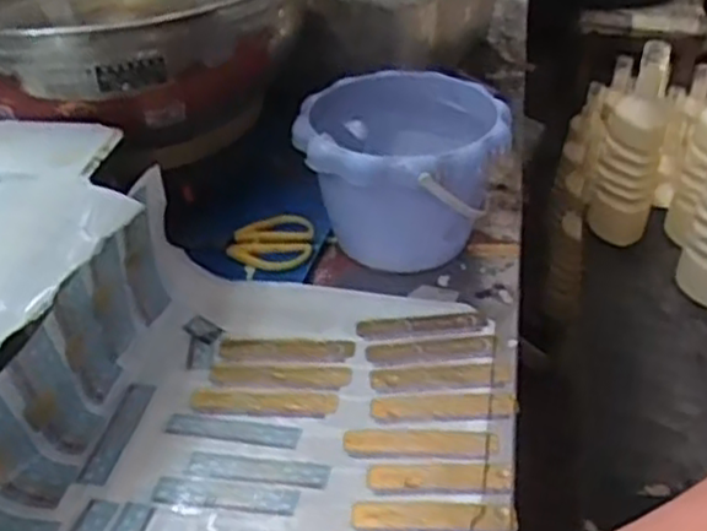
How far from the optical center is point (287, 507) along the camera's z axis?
48.3cm

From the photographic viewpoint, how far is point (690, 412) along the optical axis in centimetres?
91.1

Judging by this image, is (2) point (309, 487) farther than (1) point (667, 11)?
No

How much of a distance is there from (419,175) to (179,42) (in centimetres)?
18.3

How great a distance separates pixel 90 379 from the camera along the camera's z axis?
0.543 meters

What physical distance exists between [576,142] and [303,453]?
3.833 feet

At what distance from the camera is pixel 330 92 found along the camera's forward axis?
2.235 feet

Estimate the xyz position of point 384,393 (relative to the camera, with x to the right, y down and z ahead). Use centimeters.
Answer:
(2.0, 8.2, 55.5)

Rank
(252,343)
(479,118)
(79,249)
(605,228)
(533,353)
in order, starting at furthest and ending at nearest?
1. (533,353)
2. (605,228)
3. (479,118)
4. (252,343)
5. (79,249)

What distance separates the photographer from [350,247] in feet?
2.242

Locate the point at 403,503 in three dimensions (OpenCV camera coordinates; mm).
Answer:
(28, 134, 483)

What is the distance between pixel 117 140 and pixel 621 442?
60.7 centimetres

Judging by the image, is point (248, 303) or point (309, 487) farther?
point (248, 303)

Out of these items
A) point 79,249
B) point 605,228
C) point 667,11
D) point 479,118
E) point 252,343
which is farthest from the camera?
point 667,11

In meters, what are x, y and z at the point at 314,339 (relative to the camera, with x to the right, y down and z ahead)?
(-0.027, 0.052, 0.606)

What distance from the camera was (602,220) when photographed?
115.5 centimetres

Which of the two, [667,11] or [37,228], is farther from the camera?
[667,11]

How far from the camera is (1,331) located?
0.417 meters

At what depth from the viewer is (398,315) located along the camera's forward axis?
619mm

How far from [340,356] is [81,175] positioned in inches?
7.97

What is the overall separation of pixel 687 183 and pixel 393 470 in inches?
29.49

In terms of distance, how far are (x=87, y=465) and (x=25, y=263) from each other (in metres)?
0.132

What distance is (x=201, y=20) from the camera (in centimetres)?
57.2
